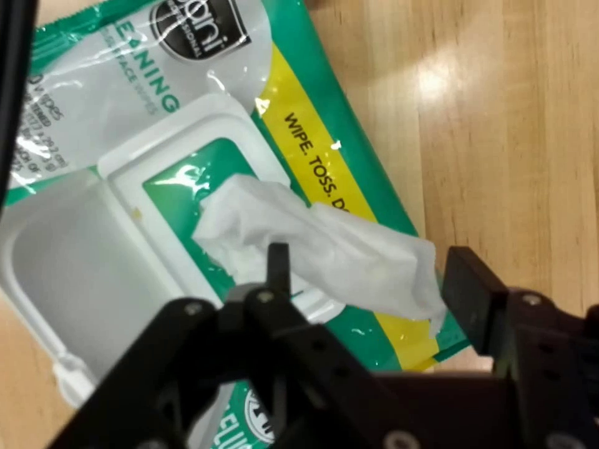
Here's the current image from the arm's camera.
Q: What's the camera's distance to the spot at pixel 420,376, in cm? Leave out the unit.
A: 10
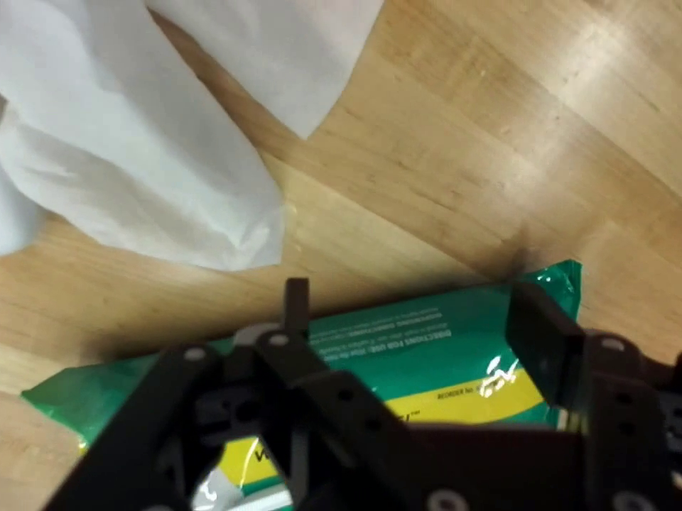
Q: What's the camera's distance to the spot at pixel 324,335, in cm? Leave out the unit.
A: 21
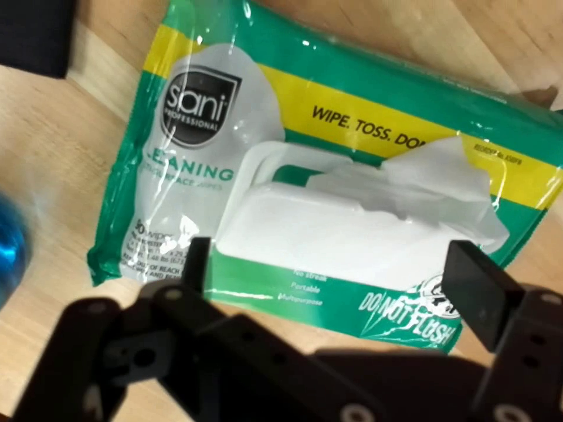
Q: What's the camera's distance to the crumpled white sheet at 433,167, in cm? Leave out the unit.
A: 20
